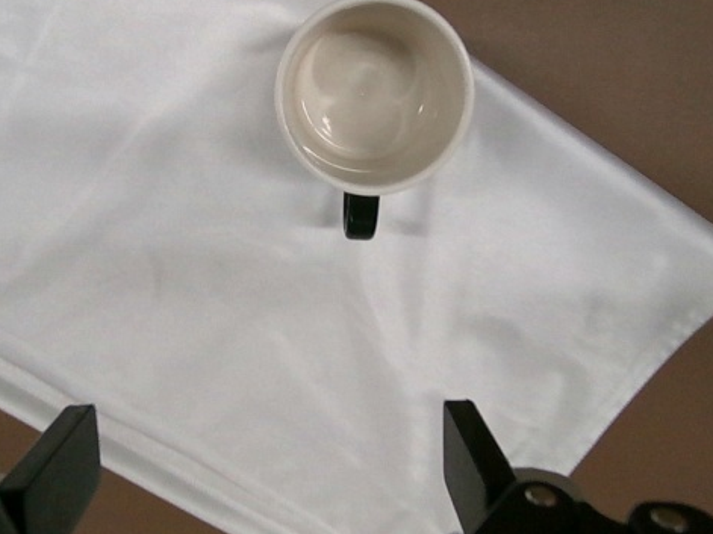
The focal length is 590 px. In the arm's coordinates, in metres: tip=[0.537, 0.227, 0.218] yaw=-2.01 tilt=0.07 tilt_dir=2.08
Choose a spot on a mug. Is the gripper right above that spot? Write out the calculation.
Mug: pixel (374, 94)
Going straight down, the gripper lands at: (303, 234)
Gap right in the image ~ 0.045 m
Gap up in the image ~ 0.087 m
Image right, in the arm's axes = (cos(yaw), sin(yaw)) = (cos(-2.01), sin(-2.01)) = (-0.425, -0.905)
Image up, in the arm's axes = (-sin(yaw), cos(yaw)) = (0.905, -0.425)
Move = gap right * image right + gap up * image up = 0.045 * (-0.425, -0.905) + 0.087 * (0.905, -0.425) = (0.060, -0.078) m
New position = tip + move = (0.537, 0.227) + (0.060, -0.078) = (0.597, 0.149) m
Length of the move = sqrt(0.060**2 + (-0.078)**2) = 0.098 m
Lined up (within 0.02 m)? 0.098 >= 0.02, so no
